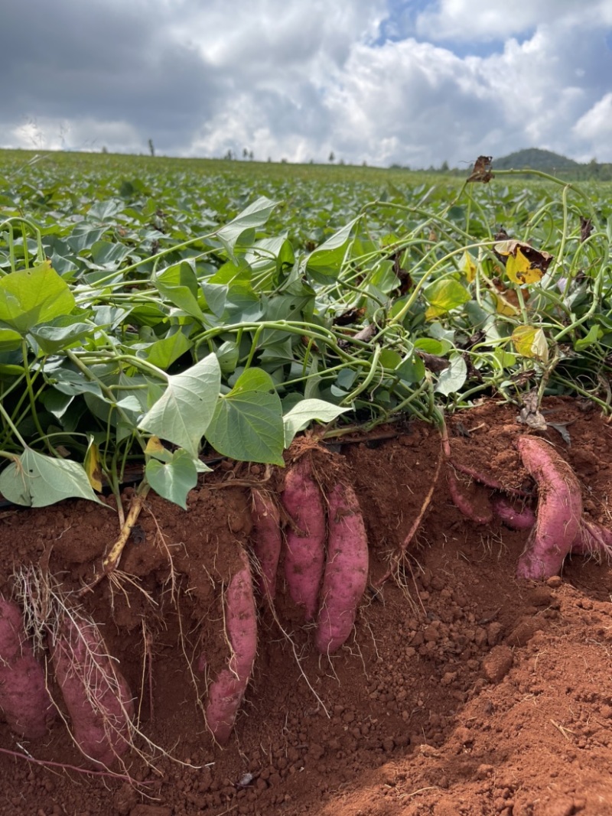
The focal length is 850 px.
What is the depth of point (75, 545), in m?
0.79
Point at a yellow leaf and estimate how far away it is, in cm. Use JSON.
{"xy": [523, 261], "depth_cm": 103.9}
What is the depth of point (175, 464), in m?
0.74
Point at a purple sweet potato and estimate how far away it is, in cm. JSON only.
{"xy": [240, 655], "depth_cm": 82.9}
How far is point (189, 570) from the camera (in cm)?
82.1
